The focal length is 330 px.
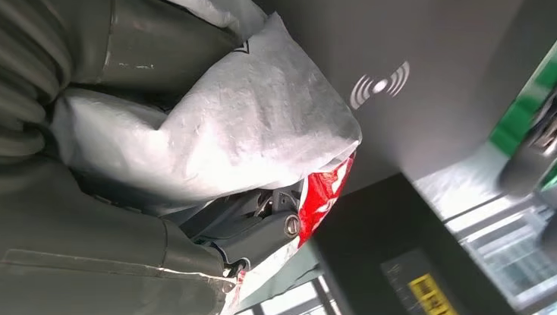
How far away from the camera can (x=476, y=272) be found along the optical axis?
308 millimetres

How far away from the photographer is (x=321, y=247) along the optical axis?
13.16 inches

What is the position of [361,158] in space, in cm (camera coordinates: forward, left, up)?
(32.1, -8.1, -0.1)

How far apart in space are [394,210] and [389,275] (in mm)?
70

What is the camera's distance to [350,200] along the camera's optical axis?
1.187 ft

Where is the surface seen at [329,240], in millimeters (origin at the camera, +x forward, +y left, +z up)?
(338, -53, -85)

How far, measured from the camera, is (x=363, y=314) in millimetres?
295

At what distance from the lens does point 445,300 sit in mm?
296

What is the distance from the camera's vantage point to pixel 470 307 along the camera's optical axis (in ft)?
0.955

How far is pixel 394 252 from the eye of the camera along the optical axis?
32.5cm

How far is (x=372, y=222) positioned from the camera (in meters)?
0.346

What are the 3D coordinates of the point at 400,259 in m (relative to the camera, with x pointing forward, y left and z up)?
(0.321, -0.119, -0.100)

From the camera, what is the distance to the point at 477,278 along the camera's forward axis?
0.305 meters
